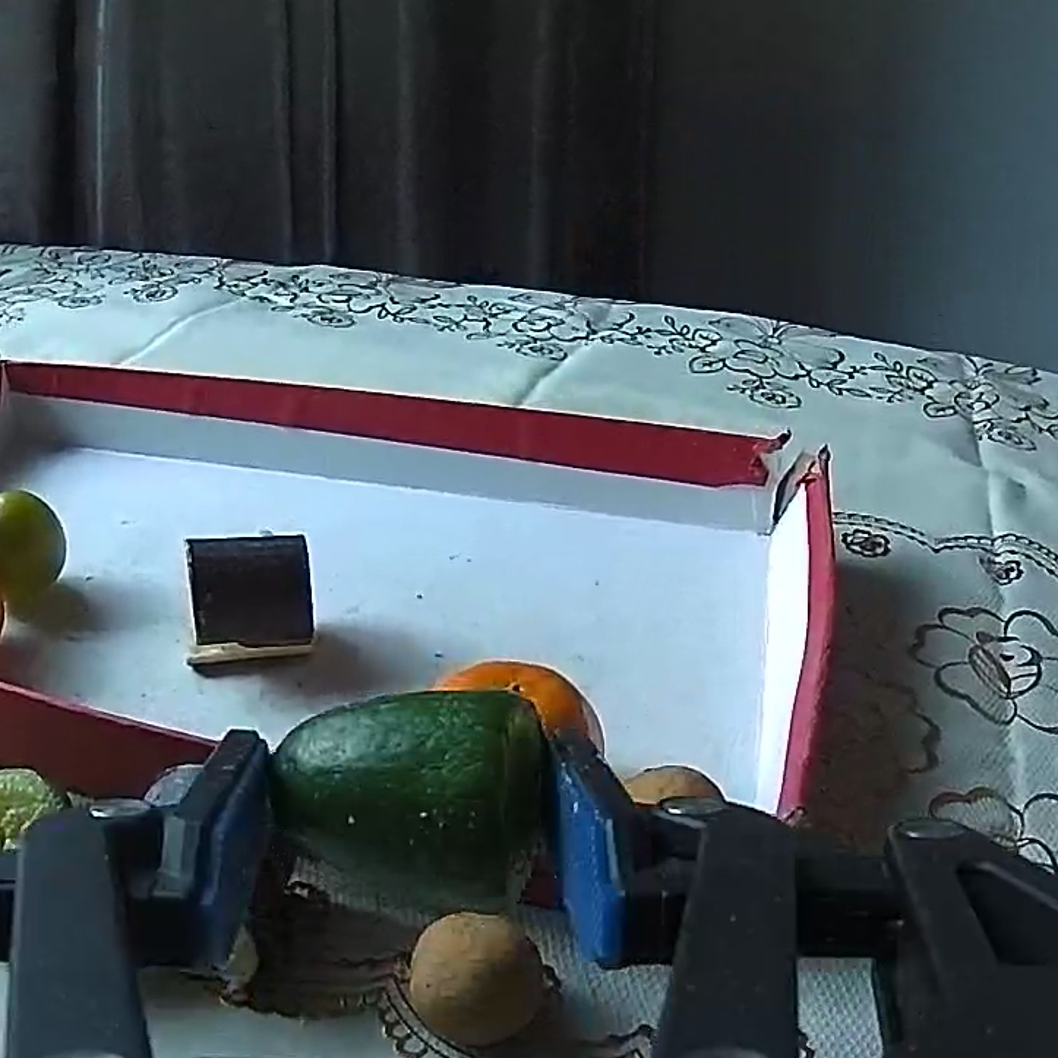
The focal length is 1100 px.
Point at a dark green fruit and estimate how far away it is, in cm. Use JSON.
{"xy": [417, 790], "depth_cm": 12.4}
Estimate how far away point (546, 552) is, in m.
0.356
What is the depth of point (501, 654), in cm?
30.9
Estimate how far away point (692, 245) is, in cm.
128.7
